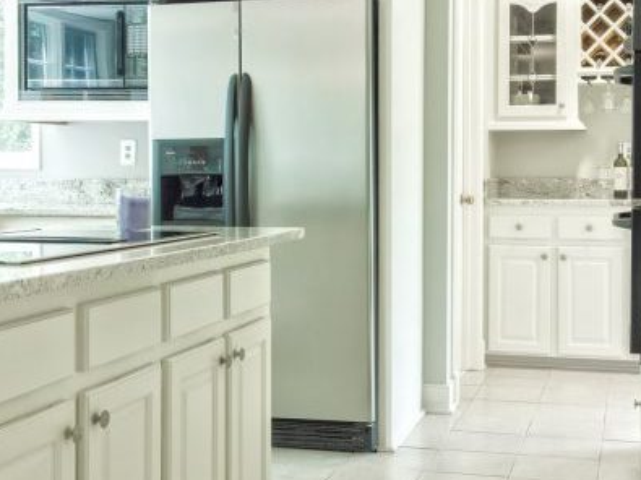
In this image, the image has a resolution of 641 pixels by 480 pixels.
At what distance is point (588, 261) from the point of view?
609 centimetres

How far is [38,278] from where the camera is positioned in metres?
1.83

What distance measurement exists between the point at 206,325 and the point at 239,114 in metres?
1.68

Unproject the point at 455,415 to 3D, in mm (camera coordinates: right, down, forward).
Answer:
(577, 756, 5002)

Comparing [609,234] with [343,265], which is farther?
[609,234]

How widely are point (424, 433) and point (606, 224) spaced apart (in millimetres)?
1956

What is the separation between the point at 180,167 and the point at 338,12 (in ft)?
2.75

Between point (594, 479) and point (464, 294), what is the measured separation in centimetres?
208

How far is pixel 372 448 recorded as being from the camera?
170 inches

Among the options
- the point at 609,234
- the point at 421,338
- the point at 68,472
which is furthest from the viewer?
the point at 609,234

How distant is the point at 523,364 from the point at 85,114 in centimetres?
276

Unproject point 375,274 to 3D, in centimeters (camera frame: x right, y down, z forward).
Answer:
(20, 13, 430)

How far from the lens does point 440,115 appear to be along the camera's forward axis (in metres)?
4.93

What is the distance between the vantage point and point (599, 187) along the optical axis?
6.72 meters

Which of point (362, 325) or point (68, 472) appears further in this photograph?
point (362, 325)

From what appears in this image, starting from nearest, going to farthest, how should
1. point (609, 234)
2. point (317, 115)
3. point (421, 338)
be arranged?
point (317, 115), point (421, 338), point (609, 234)

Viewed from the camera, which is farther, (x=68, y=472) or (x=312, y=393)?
(x=312, y=393)

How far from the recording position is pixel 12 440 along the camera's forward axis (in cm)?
183

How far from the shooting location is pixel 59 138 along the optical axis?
5.62m

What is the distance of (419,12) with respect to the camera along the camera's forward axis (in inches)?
189

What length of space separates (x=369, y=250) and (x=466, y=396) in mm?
1503

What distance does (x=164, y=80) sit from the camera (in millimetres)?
4403

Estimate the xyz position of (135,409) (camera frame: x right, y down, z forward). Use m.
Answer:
(-0.37, 0.34, 2.30)
